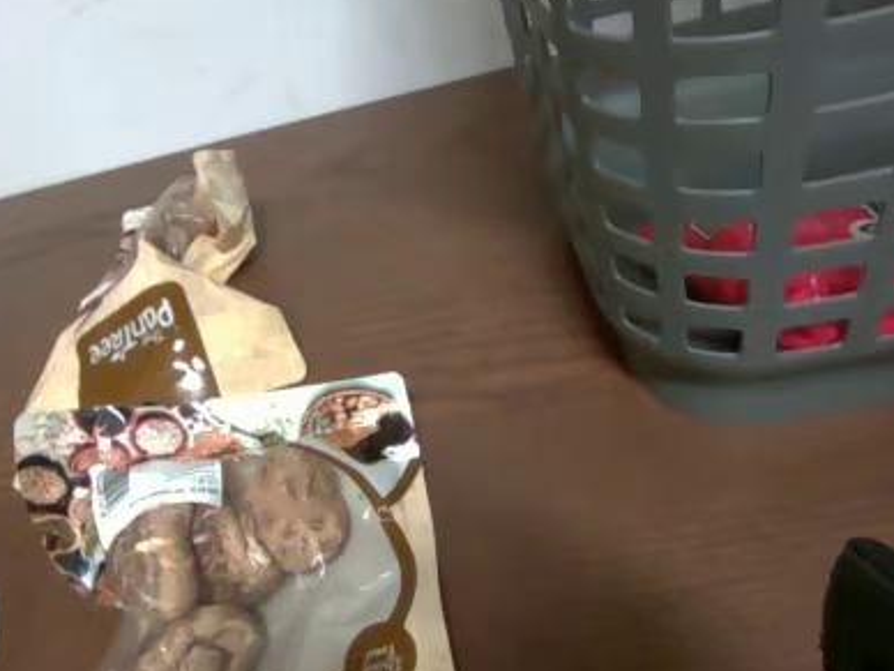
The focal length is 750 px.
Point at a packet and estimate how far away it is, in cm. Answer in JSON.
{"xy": [245, 531], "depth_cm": 25.8}
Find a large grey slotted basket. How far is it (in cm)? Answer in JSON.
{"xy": [789, 63], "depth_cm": 17.3}
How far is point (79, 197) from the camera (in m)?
0.613
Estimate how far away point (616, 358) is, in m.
0.330
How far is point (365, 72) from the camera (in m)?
0.598
